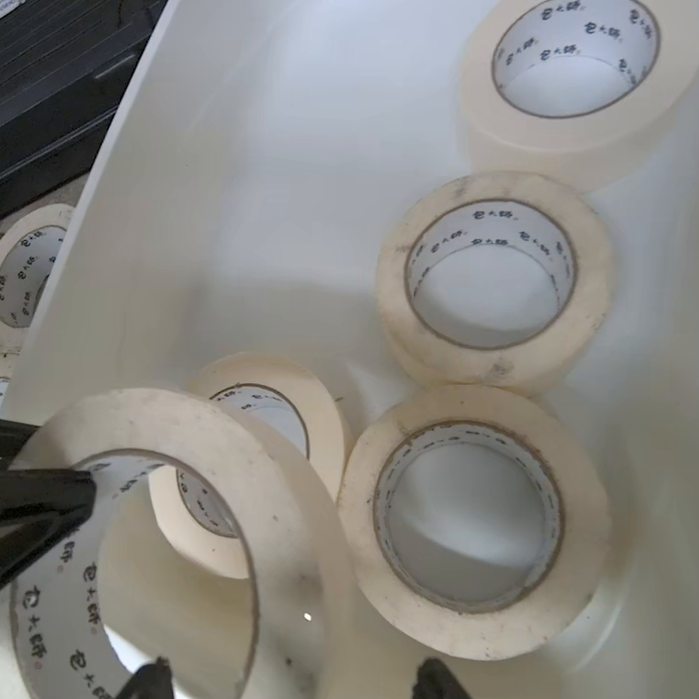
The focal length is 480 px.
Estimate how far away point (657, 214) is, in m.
0.257
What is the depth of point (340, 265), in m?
0.313
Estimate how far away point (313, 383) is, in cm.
25.8
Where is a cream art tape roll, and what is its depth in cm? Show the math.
Pixel: (498, 625)
Edges: (374, 606), (572, 438)
Size in the image = sqrt((572 - 374)**2 + (606 - 438)**2) = 260 px
Real size ~ 11.2 cm
Distance = focal length * real size / size in the image = 480 * 11.2 / 260 = 20.7 cm
